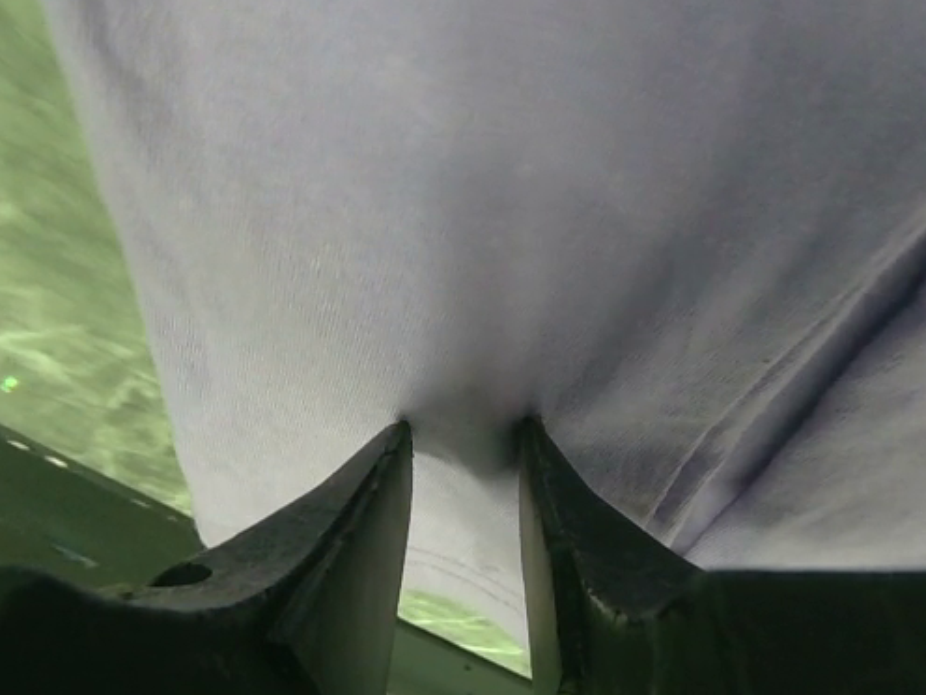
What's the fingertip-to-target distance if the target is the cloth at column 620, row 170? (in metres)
The cloth at column 620, row 170 is 0.066 metres away.

